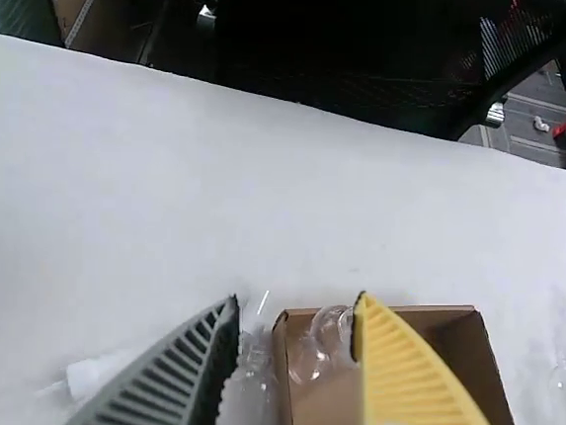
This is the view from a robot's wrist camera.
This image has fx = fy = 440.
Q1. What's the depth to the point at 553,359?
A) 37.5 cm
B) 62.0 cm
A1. A

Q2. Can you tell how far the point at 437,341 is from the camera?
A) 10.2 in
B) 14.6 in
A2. B

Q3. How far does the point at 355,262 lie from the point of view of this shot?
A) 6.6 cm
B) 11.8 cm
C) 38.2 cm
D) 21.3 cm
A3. C

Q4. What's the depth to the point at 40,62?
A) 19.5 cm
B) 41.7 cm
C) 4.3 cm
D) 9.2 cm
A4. B

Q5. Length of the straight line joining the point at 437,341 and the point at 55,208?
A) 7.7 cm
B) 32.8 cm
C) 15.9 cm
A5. B

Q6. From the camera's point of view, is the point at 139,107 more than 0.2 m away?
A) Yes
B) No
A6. A

